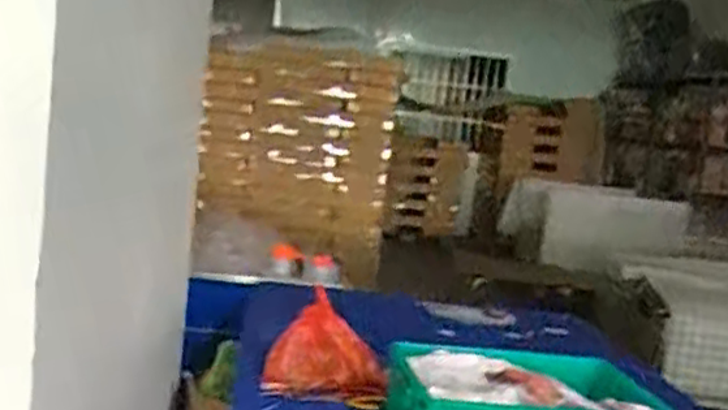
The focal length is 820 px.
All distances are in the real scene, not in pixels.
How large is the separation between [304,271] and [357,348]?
0.735 m

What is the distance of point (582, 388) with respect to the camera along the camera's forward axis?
4.702 feet

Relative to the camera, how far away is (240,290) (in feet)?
7.359

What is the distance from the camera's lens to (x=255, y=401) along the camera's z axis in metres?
1.404

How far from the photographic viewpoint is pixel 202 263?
92.10 inches

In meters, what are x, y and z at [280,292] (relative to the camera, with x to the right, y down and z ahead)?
(-0.229, 0.241, 2.249)

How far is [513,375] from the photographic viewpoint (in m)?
1.400

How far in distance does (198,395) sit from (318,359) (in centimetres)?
52.6

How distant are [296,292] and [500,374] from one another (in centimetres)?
96.2

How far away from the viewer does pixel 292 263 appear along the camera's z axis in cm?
228.3

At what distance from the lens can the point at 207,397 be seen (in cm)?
191.2

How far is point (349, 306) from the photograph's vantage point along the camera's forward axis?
2.383m

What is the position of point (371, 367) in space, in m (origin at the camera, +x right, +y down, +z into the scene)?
(0.015, 0.307, 1.542)

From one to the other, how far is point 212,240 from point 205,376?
1.753 feet

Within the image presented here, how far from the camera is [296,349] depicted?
150.6 centimetres

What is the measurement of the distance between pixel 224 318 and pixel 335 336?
0.734m

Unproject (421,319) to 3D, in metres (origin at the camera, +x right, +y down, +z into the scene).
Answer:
(0.162, 0.326, 2.337)
